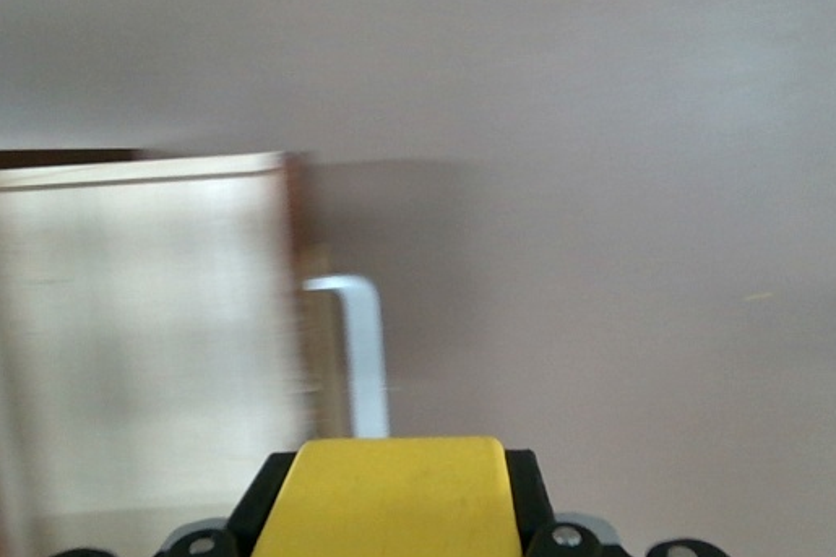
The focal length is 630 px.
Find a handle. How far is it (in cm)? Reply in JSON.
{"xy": [361, 302], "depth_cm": 40.6}
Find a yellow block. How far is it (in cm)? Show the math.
Position in the image: (390, 538)
Edges: (260, 538), (518, 538)
Size in the image = 518 − 260 = 258 px
Actual size ≈ 4.7 cm
Distance from the camera = focal length × actual size ÷ size in the image = 630 × 4.7 ÷ 258 = 11.5 cm
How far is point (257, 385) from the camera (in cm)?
40.3
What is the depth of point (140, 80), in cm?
52.0
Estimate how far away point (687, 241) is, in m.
0.51
